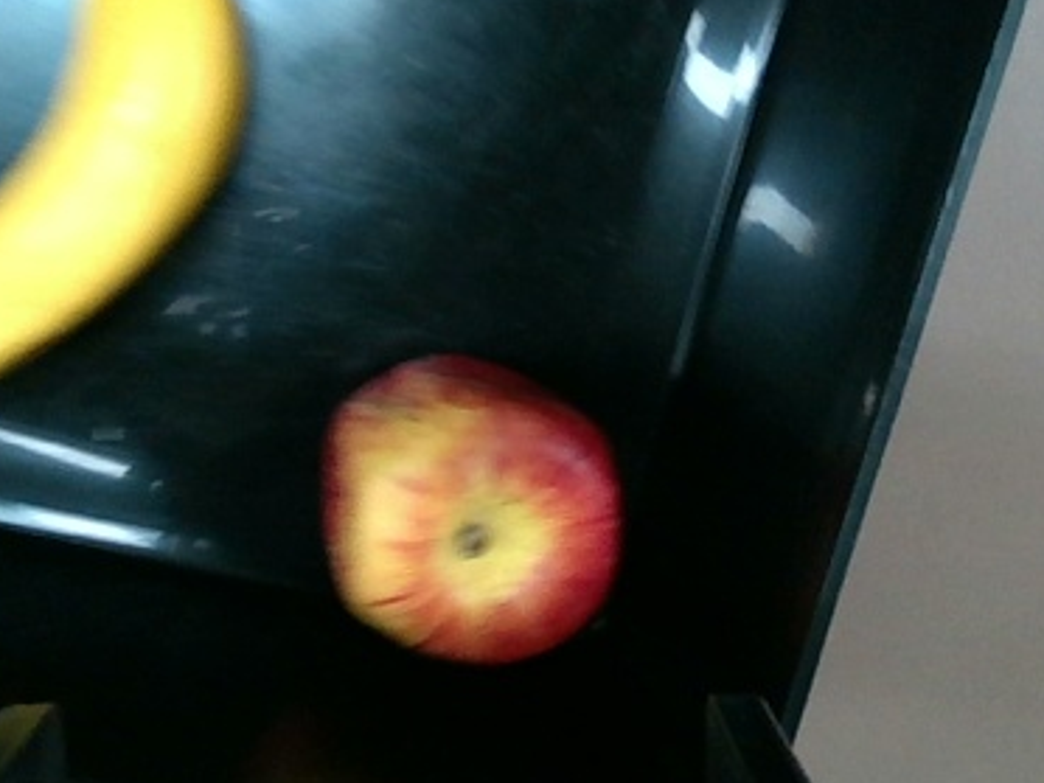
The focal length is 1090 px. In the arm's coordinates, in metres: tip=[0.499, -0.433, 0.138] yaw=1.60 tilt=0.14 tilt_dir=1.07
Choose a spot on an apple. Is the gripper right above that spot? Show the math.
Apple: pixel (472, 489)
Spot straight below the gripper: (370, 534)
Offset right in the picture ≈ 0.022 m
Offset up in the picture ≈ 0.010 m
Picture right, in the arm's axes = (cos(yaw), sin(yaw)) = (cos(1.60), sin(1.60)) = (-0.029, 1.000)
Picture up, in the arm's axes = (-sin(yaw), cos(yaw)) = (-1.000, -0.029)
Move = offset right × picture right + offset up × picture up = 0.022 × (-0.029, 1.000) + 0.010 × (-1.000, -0.029) = (-0.011, 0.022) m
Target = tip + move = (0.499, -0.433) + (-0.011, 0.022) = (0.488, -0.411) m
Distance to move = √((-0.011)² + 0.022²) = 0.025 m
Lined up (within 0.02 m)? 0.025 ≥ 0.02, so no
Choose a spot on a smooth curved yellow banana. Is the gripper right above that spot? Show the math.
Smooth curved yellow banana: pixel (130, 152)
Spot straight below the gripper: (370, 534)
Offset right in the picture ≈ -0.052 m
Offset up in the picture ≈ 0.086 m
Picture right, in the arm's axes = (cos(yaw), sin(yaw)) = (cos(1.60), sin(1.60)) = (-0.029, 1.000)
Picture up, in the arm's axes = (-sin(yaw), cos(yaw)) = (-1.000, -0.029)
Move = offset right × picture right + offset up × picture up = -0.052 × (-0.029, 1.000) + 0.086 × (-1.000, -0.029) = (-0.084, -0.054) m
Target = tip + move = (0.499, -0.433) + (-0.084, -0.054) = (0.415, -0.487) m
Distance to move = √((-0.084)² + (-0.054)²) = 0.100 m
Lined up (within 0.02 m)? 0.100 ≥ 0.02, so no
